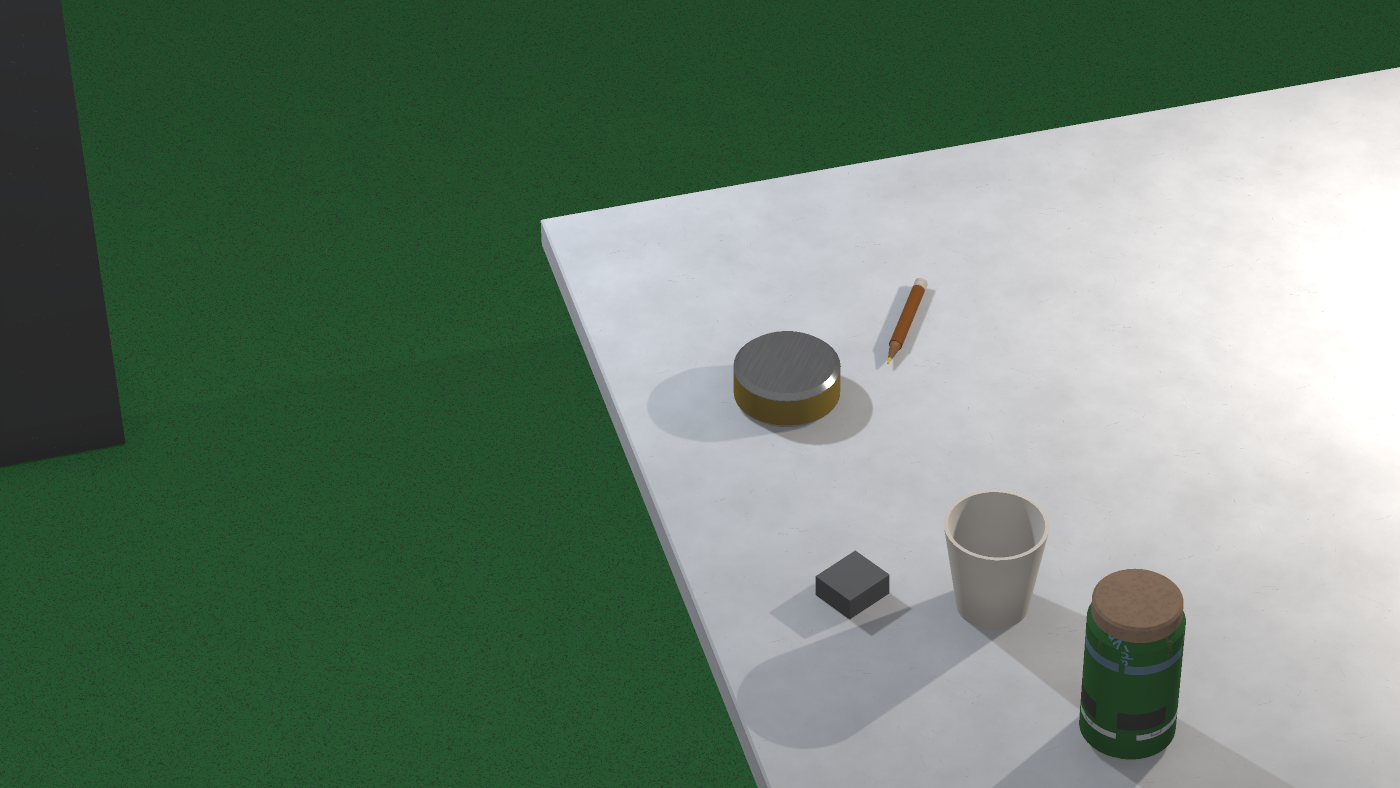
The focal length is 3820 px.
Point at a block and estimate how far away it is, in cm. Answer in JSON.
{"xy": [852, 584], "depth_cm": 284.8}
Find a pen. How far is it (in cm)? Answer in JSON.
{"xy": [906, 317], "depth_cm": 310.2}
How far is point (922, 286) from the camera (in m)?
3.134
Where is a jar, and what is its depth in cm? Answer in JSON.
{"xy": [1132, 664], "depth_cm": 266.5}
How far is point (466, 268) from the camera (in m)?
4.322
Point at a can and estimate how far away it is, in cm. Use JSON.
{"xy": [786, 378], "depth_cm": 300.7}
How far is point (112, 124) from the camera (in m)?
4.541
